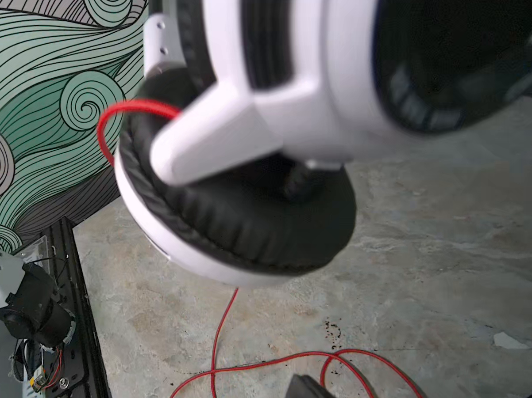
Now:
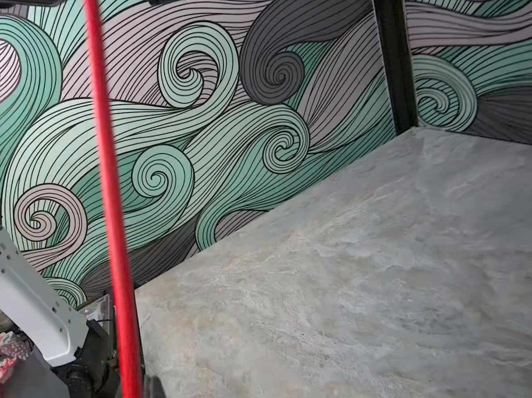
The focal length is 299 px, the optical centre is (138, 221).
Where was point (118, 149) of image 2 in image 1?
[42, 75]
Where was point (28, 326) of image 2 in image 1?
out of view
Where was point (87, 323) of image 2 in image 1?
[24, 266]
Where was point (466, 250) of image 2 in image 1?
[357, 164]
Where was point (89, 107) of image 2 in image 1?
[1, 21]
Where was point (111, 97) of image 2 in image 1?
[27, 10]
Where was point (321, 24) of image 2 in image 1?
out of view
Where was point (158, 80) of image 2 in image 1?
out of view
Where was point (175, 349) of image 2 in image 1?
[116, 277]
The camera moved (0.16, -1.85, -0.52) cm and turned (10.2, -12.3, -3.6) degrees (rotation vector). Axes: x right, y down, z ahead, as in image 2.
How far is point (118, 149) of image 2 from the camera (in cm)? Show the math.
In image 1: (42, 75)
Lens distortion: small, but non-square pixels can throw off triangulation
Estimated depth ≈ 66.3 cm
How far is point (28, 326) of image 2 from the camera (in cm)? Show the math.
In image 1: out of view, so can't triangulate
Estimated depth ≈ 39.2 cm
